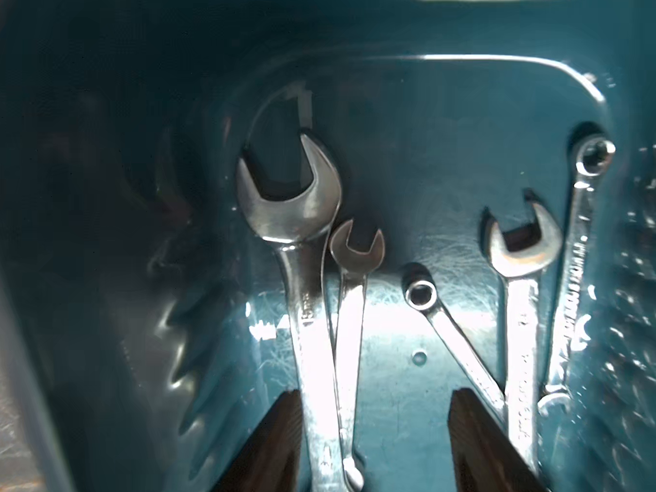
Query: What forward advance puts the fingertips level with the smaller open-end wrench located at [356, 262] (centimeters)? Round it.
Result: Approx. 4 cm.
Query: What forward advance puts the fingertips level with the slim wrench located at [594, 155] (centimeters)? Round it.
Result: Approx. 5 cm.
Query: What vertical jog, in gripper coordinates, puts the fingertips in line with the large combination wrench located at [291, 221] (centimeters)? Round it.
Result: 4 cm up.
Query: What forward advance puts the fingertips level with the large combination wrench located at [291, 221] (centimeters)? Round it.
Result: Approx. 4 cm.
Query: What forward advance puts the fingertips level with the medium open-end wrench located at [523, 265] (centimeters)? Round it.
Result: Approx. 4 cm.
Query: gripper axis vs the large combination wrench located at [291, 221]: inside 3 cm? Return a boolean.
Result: False
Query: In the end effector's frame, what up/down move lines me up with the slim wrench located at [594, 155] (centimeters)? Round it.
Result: 6 cm up.
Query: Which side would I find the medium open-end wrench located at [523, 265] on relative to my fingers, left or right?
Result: Right.
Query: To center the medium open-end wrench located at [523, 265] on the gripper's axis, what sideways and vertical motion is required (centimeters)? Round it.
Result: 5 cm right and 2 cm up.
